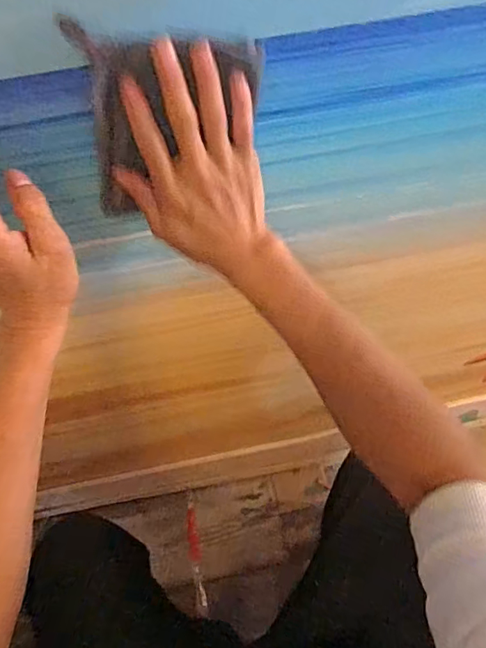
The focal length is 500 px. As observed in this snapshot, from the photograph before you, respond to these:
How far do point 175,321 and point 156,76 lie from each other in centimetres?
32.9

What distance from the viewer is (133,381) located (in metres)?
0.703

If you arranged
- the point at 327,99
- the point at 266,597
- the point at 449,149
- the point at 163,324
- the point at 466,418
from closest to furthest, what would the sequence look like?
1. the point at 327,99
2. the point at 449,149
3. the point at 163,324
4. the point at 266,597
5. the point at 466,418

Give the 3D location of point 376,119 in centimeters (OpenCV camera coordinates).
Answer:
(11.9, -18.2, 44.4)

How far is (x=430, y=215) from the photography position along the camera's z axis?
1.775 feet

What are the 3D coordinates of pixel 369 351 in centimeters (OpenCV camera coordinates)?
(10.0, 2.2, 39.7)

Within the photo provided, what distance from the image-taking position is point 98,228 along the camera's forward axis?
45.7 cm

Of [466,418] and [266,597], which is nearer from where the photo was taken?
[266,597]

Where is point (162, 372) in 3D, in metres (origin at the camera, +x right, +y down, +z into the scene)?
(-0.113, 0.068, 0.697)

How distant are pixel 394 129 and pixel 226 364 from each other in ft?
1.203

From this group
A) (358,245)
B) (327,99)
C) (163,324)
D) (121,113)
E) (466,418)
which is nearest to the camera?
(121,113)

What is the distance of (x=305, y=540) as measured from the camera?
930 millimetres

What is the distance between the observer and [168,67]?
1.122 feet

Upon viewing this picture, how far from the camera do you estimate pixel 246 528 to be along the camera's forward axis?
96.0 centimetres

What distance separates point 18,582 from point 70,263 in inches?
9.48

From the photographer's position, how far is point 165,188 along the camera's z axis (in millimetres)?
390

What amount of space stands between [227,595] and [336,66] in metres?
0.850

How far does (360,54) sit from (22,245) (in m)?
0.295

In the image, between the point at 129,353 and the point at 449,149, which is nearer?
the point at 449,149

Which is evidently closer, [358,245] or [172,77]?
[172,77]

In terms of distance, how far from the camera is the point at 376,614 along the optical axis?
1.979 feet

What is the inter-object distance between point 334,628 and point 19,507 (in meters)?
0.440

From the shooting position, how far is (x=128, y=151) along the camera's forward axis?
385 mm
